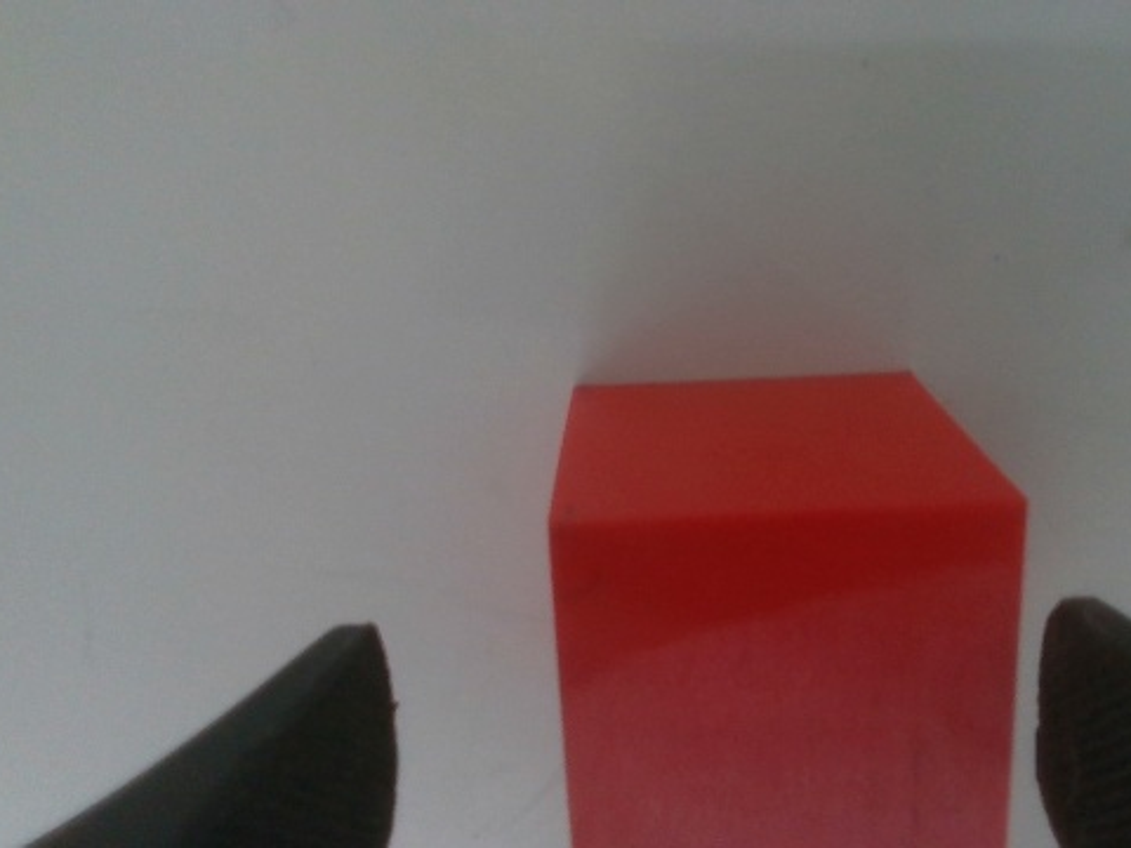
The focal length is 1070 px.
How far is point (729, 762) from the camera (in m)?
0.122
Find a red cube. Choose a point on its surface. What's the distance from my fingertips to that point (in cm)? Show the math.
Where the fingertips would meet: pixel (725, 702), depth ≈ 11.9 cm
Red cube: pixel (788, 601), depth ≈ 11.7 cm
Forward = object depth - fingertip depth = 11.7 - 11.9 = -0.2 cm
Right of the fingertips ≈ 0.7 cm
Down from the fingertips ≈ -1.2 cm
Straight-line distance = √(forward² + right² + down²) = √((-0.2)² + 0.7² + (-1.2)²) = 1.4 cm
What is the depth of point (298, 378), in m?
0.158
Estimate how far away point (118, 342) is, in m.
0.159
